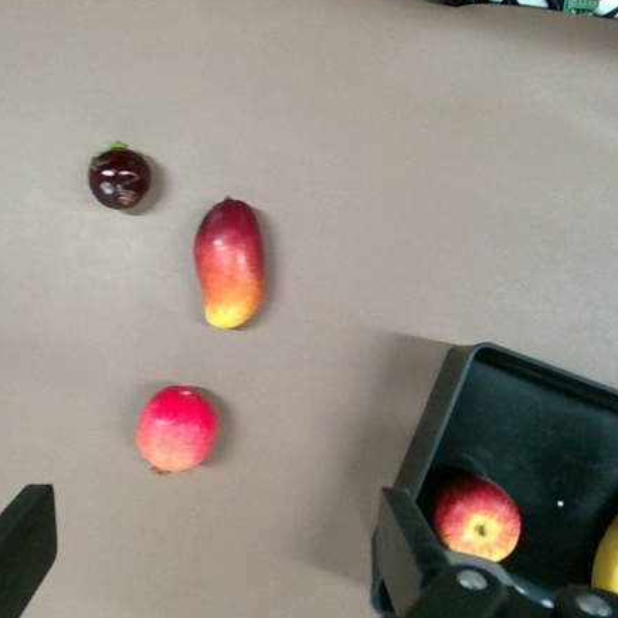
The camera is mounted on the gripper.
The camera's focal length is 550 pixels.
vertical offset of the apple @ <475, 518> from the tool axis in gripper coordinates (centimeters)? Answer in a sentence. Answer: The TCP, moving up or down in the gripper's frame to center on the apple @ <475, 518>, needs to go 14.3 centimeters down.
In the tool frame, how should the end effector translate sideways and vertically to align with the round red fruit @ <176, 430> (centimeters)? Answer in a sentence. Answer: To center the round red fruit @ <176, 430> on the tool axis, the gripper moves 5.8 centimeters to the left and 7.8 centimeters down.
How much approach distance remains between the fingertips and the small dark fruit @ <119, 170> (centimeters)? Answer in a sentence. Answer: In the gripper's forward direction, the gap from the tips to the small dark fruit @ <119, 170> measures 37.3 centimeters.
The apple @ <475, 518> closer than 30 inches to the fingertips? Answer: Yes.
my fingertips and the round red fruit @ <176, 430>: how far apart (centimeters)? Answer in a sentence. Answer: The straight-line distance between the gripper tips and the round red fruit @ <176, 430> is 34.5 centimeters.
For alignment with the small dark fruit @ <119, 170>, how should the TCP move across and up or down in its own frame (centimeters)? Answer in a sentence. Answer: Aligning the claw with the small dark fruit @ <119, 170> in the tool frame takes 11.5 centimeters to the left and 16.1 centimeters up.
